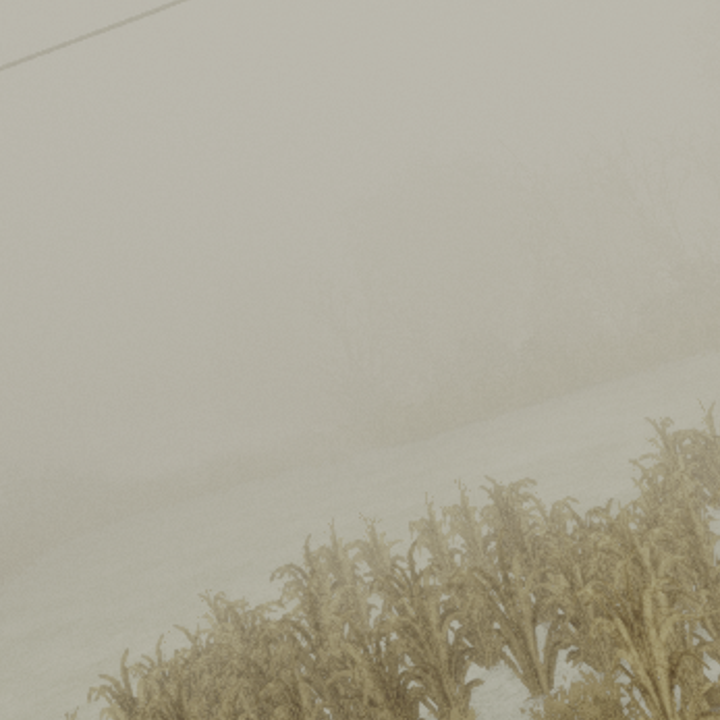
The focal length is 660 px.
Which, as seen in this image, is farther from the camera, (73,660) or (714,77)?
(714,77)

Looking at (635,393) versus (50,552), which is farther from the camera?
(50,552)

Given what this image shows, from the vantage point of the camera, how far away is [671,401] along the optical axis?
19707 millimetres

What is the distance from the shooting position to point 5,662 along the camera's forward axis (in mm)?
19555

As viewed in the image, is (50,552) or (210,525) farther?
(50,552)

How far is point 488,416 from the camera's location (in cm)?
2822

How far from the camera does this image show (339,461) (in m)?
33.5

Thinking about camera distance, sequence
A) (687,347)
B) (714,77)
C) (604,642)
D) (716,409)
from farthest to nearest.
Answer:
1. (714,77)
2. (687,347)
3. (716,409)
4. (604,642)

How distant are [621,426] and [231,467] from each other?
2815 cm

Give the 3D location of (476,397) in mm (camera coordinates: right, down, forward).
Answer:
(5323, 1688, 29088)

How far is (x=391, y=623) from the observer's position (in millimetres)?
7001

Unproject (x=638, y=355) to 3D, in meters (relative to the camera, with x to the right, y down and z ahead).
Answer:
(11.60, -0.15, 26.02)

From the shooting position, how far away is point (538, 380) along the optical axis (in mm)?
27845

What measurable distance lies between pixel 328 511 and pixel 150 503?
2333cm

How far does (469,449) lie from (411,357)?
29892 mm

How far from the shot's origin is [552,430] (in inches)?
873

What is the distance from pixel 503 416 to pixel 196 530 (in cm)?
1417

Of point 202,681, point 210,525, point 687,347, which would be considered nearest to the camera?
point 202,681
